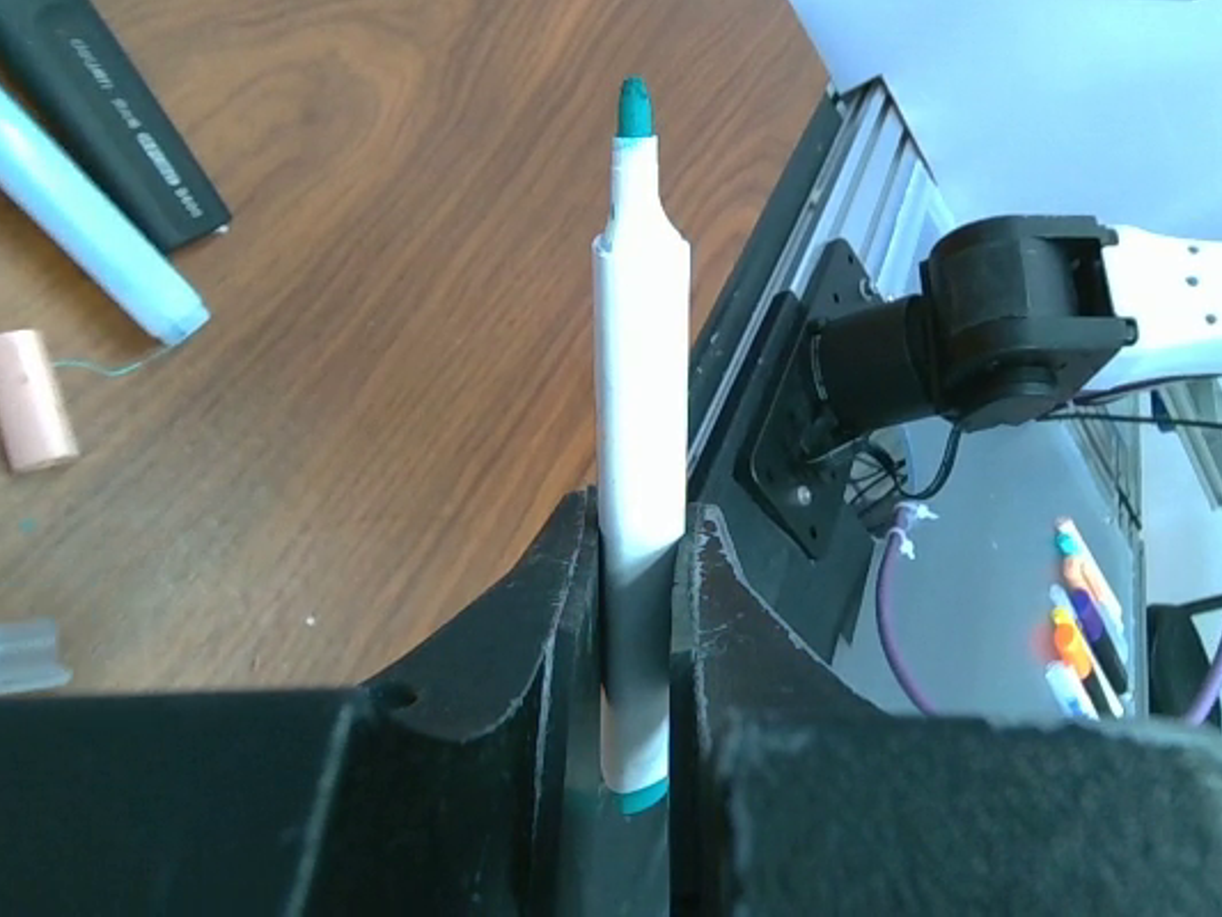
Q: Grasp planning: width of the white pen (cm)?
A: 1.2cm
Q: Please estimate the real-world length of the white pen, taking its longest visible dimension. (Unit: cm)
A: 10.1cm
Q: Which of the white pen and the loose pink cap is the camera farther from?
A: The loose pink cap
